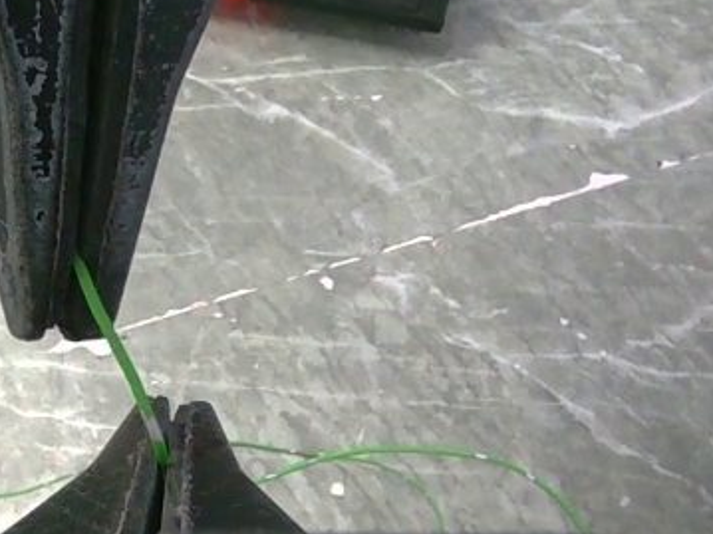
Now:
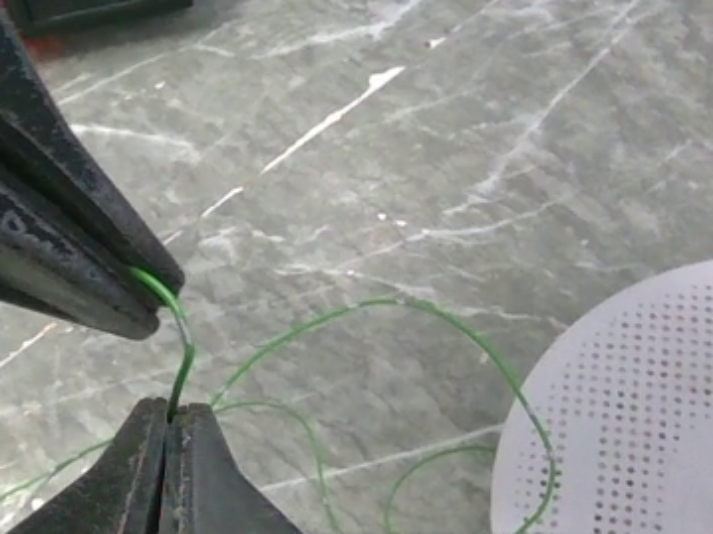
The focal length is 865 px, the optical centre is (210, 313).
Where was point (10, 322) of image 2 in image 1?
[161, 284]
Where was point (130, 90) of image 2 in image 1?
[343, 91]
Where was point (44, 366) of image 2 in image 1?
[184, 342]
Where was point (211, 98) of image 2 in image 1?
[425, 132]
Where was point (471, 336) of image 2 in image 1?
[619, 476]
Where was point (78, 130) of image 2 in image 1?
[279, 112]
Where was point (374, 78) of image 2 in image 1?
[595, 176]
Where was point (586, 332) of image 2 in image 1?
out of view
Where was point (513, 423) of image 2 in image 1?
out of view
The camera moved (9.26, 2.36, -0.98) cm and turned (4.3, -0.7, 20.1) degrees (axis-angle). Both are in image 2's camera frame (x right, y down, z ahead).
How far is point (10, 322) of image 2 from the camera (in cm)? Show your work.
Same point in image 1: (161, 284)
Lens distortion: small
Corrected for the turn = (161, 284) rotated by (-4.3, 0.7, -20.1) degrees = (176, 364)
Disparity in x = 176 − 10 = 166 px
Pixels from centre = 176 − 210 = -34 px
Depth = (focal length × move right − pixels from centre × move ahead) / disparity = (865 × 9.26 − (-34) × (-0.98)) / 166 = (8009.9 − 33.32) / 166 = 7976.58 / 166 = 48.1 cm
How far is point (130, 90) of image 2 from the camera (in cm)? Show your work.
Same point in image 1: (343, 91)
Lens distortion: small
Corrected for the turn = (343, 91) rotated by (-4.3, 0.7, -20.1) degrees = (279, 124)
Disparity in x = 279 − 130 = 149 px
Pixels from centre = 279 − 210 = 69 px
Depth = (focal length × move right − pixels from centre × move ahead) / disparity = (865 × 9.26 − 69 × (-0.98)) / 149 = (8009.9 − (-67.62)) / 149 = 8077.52 / 149 = 54.2 cm
